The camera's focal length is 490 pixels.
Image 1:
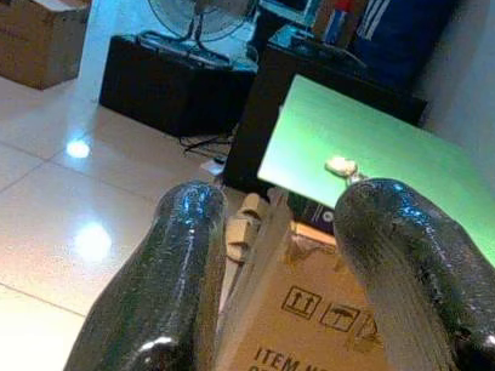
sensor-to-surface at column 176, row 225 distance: 3 inches
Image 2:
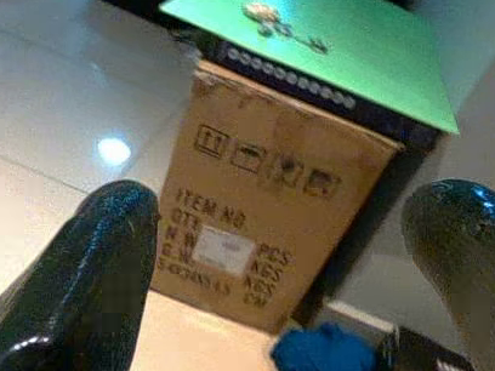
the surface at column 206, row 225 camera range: 33 inches
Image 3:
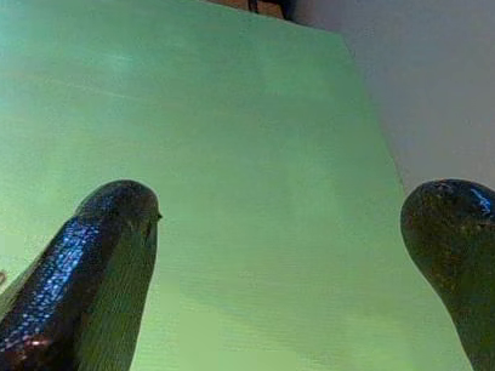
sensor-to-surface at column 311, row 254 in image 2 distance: 33 inches
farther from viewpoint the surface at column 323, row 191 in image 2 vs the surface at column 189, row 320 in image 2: The surface at column 189, row 320 in image 2
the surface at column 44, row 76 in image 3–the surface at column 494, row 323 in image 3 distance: 15 inches
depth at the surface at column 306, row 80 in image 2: 27 inches
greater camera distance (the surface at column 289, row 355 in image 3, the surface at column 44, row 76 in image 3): The surface at column 44, row 76 in image 3
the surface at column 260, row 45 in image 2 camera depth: 27 inches
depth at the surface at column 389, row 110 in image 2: 27 inches
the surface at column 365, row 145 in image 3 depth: 16 inches
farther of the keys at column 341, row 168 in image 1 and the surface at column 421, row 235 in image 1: The keys at column 341, row 168 in image 1
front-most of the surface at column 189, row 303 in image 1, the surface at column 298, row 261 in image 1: The surface at column 189, row 303 in image 1
